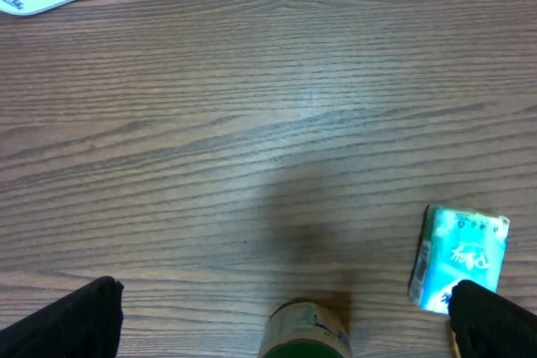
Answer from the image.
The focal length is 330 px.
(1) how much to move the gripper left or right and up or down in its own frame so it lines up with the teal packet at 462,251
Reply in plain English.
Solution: It's 4.5 inches right and 2.7 inches down in the gripper's frame.
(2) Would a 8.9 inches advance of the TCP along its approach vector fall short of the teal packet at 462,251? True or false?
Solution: False.
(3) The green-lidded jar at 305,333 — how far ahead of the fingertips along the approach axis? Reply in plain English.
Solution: About 2.7 inches.
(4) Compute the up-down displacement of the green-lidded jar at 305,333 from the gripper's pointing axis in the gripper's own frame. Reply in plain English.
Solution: Estimate: 3.9 inches down.
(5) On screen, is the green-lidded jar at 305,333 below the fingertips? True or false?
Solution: True.
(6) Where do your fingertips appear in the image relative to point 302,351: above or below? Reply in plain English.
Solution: In the image, the fingertips are above point 302,351.
